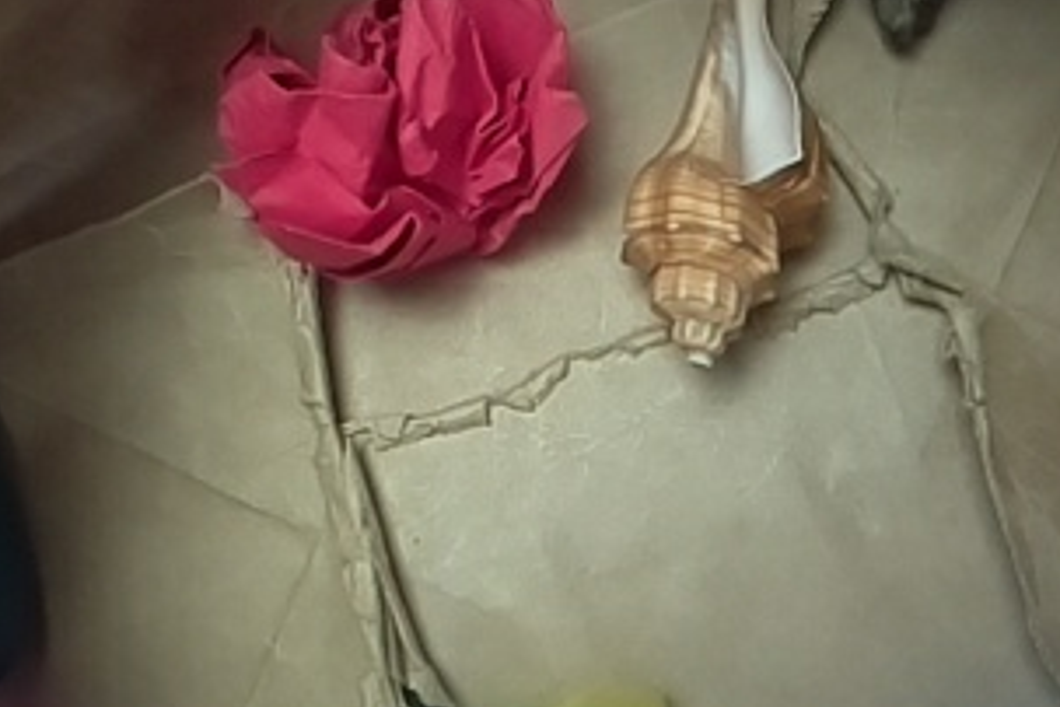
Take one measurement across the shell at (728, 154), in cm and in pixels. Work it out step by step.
Real size ≈ 2.7 cm
Endpoints: (674, 131), (825, 195)
Size in pixels = √((825 - 674)² + (195 - 131)²) = 164 px
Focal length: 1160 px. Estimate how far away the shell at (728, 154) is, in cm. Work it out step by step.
Distance = focal length × real size / size in pixels = 1160 × 2.7 / 164 = 19.1 cm
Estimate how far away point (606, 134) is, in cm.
21.5
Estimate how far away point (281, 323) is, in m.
0.22
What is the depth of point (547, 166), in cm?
19.0
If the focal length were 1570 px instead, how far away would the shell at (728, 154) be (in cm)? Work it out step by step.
Distance = focal length × real size / size in pixels = 1570 × 2.7 / 164 = 25.8 cm
